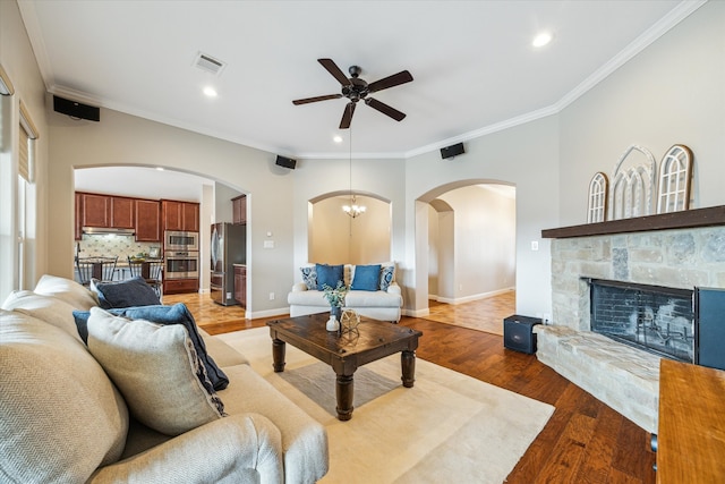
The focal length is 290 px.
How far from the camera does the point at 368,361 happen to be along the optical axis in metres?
2.19

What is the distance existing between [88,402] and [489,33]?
3.19 metres

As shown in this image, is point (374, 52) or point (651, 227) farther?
point (374, 52)

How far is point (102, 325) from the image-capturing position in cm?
113

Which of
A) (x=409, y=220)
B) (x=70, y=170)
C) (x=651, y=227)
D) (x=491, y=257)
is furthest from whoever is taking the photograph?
(x=491, y=257)

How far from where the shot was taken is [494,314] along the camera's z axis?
538 cm

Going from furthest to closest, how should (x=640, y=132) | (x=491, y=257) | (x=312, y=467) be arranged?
1. (x=491, y=257)
2. (x=640, y=132)
3. (x=312, y=467)

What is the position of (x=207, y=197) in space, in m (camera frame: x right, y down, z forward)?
(-4.13, -1.18, 7.78)

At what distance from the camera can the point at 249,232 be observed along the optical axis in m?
4.92

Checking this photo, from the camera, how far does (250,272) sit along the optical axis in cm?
493

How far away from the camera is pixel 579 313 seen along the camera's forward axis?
10.0 feet

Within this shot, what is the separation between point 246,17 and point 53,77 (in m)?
2.48

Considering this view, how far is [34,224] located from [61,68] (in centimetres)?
159

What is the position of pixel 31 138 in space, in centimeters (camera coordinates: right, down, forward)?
(-305, -95, 269)

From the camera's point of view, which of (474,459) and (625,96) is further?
(625,96)

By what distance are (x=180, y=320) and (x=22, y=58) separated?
2691 mm

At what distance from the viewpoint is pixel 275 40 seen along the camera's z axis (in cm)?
245

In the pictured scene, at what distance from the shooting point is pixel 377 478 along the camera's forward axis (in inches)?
61.2

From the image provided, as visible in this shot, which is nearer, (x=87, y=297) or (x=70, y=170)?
(x=87, y=297)

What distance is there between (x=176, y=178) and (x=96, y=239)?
11.1 feet

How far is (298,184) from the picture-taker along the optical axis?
538 centimetres

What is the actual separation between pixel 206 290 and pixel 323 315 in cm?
614

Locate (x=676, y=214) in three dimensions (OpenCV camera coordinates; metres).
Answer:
(2.11, -0.18, 1.95)
